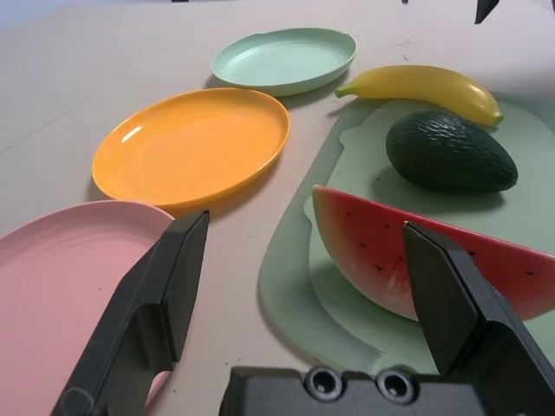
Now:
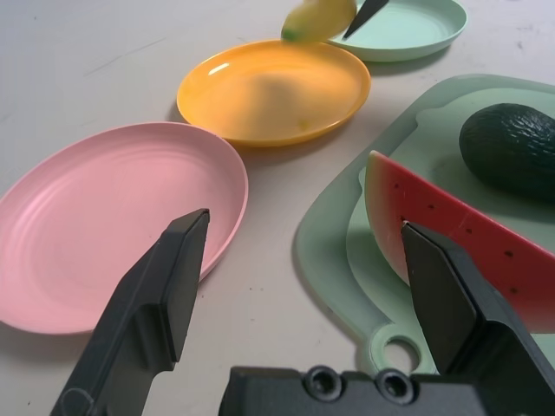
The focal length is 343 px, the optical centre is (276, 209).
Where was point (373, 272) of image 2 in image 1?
[348, 306]
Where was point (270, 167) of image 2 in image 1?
[212, 223]
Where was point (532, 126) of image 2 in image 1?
[446, 127]
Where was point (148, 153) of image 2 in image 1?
[74, 242]
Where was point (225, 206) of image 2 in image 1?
hidden
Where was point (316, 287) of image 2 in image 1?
[296, 339]
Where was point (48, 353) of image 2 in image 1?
out of view
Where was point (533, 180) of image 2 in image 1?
[463, 174]
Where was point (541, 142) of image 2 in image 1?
[458, 139]
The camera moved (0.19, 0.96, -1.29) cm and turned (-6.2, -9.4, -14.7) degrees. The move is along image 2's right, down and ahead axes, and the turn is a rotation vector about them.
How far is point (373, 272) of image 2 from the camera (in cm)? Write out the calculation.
Match in image 1: (348, 306)
Lens distortion: small
Corrected for the turn = (348, 306) rotated by (6.2, 9.4, 14.7) degrees = (383, 293)
Parallax in y = 293 − 272 = 21 px
Pixels from centre = 293 − 209 = 84 px
Depth = (focal length × move down − pixels from centre × move ahead) / parallax = (343 × 0.96 − 84 × (-1.29)) / 21 = (329.28 − (-108.36)) / 21 = 437.64 / 21 = 20.8 cm
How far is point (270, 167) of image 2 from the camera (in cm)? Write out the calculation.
Match in image 1: (212, 223)
Lens distortion: small
Corrected for the turn = (212, 223) rotated by (6.2, 9.4, 14.7) degrees = (272, 177)
Parallax in y = 177 − 167 = 10 px
Pixels from centre = 177 − 209 = -32 px
Depth = (focal length × move down − pixels from centre × move ahead) / parallax = (343 × 0.96 − (-32) × (-1.29)) / 10 = (329.28 − 41.28) / 10 = 288 / 10 = 28.8 cm
